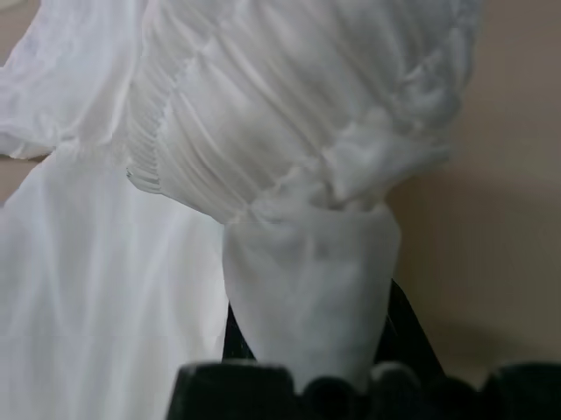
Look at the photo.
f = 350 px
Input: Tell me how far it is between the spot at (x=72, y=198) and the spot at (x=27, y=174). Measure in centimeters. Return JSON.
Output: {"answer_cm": 6.2}
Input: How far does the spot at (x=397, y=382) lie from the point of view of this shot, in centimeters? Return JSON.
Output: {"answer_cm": 6.2}
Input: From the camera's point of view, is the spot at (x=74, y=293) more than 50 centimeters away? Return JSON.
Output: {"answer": false}
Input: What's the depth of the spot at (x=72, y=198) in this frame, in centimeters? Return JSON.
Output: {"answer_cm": 22.7}
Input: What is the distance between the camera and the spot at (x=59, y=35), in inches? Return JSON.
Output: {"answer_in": 11.5}
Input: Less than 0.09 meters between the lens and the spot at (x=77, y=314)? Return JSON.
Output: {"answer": false}
